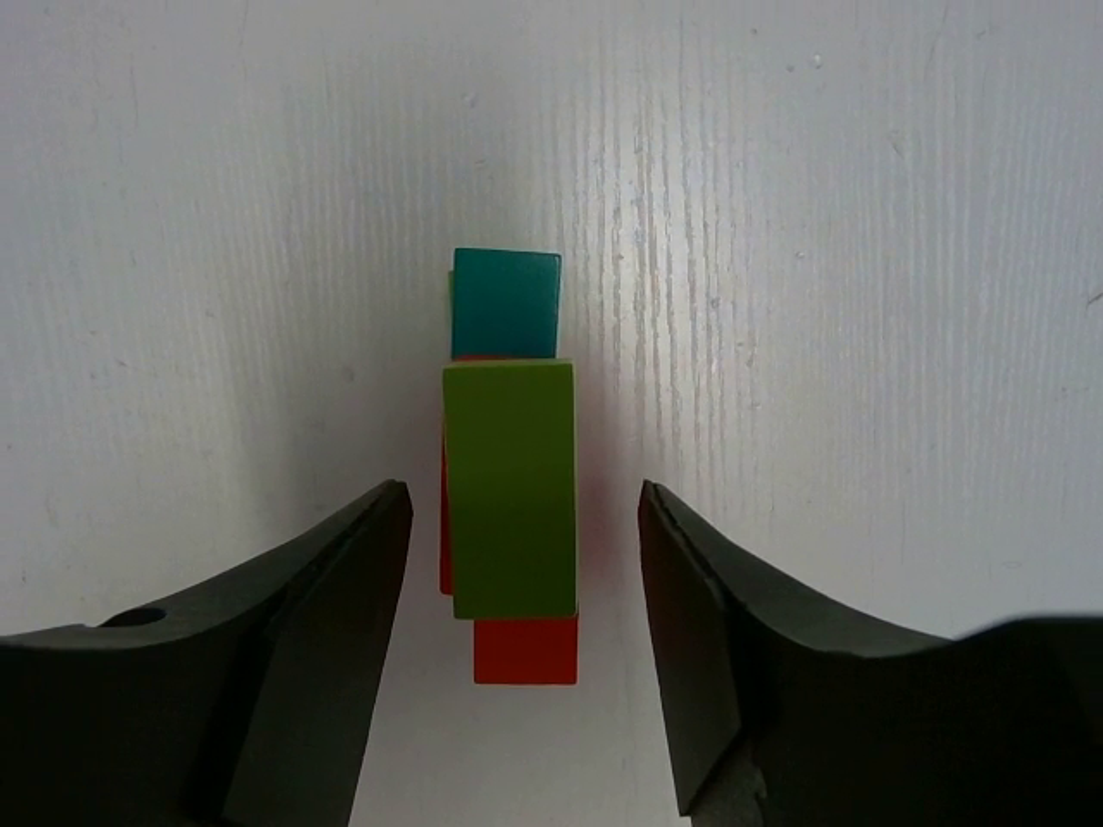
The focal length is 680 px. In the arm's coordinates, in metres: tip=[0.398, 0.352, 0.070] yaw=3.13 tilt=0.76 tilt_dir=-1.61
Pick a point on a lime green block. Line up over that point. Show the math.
Lime green block: at (507, 409)
Going straight down, the gripper lands at: (523, 498)
Error right in the image ≈ -0.002 m
Error up in the image ≈ 0.023 m
Image right, in the arm's axes = (cos(yaw), sin(yaw)) = (cos(3.13), sin(3.13)) = (-1.000, 0.012)
Image up, in the arm's axes = (-sin(yaw), cos(yaw)) = (-0.012, -1.000)
Move = error right × image right + error up × image up = -0.002 × (-1.000, 0.012) + 0.023 × (-0.012, -1.000) = (0.002, -0.023) m
New position = tip + move = (0.398, 0.352) + (0.002, -0.023) = (0.400, 0.329) m
Length of the move = √(0.002² + (-0.023)²) = 0.023 m
Lined up before the move (within 0.02 m)? 0.023 ≥ 0.02, so no
